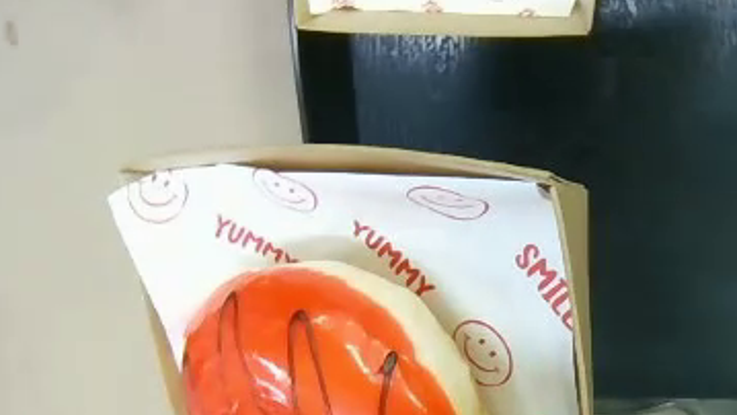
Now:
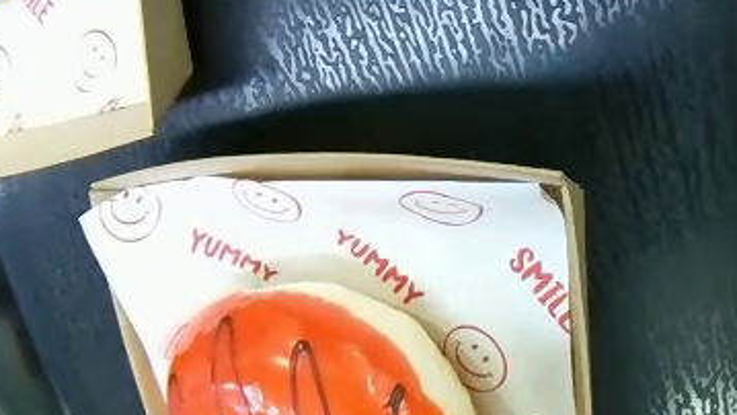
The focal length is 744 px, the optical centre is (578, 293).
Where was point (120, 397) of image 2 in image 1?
hidden
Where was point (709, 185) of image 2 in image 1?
out of view
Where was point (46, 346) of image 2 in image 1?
hidden
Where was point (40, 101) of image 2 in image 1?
[455, 0]
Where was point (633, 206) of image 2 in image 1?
out of view
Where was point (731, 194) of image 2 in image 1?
out of view
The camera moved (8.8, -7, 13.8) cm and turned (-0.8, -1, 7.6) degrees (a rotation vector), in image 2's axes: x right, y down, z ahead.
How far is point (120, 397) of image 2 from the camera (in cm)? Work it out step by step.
Match in image 1: hidden, so can't triangulate
Depth by eye: about 22.5 cm
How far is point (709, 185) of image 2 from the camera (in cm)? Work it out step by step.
Match in image 1: out of view, so can't triangulate
Depth by eye: about 18.5 cm
